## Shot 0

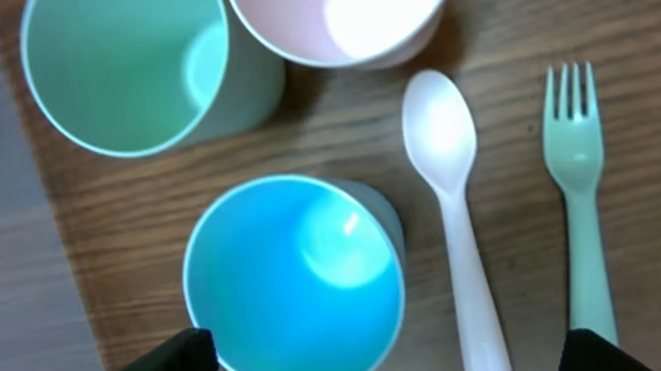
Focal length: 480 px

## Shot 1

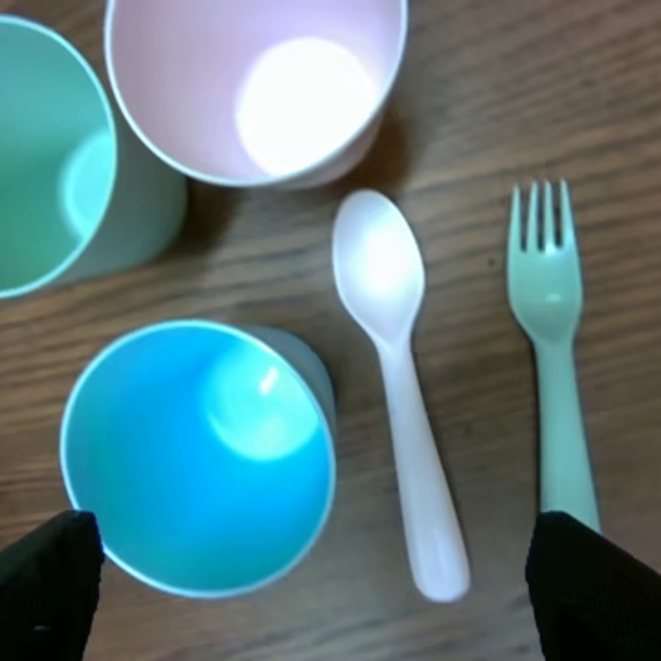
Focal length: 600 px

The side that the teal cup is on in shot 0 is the left.
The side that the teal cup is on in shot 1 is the left.
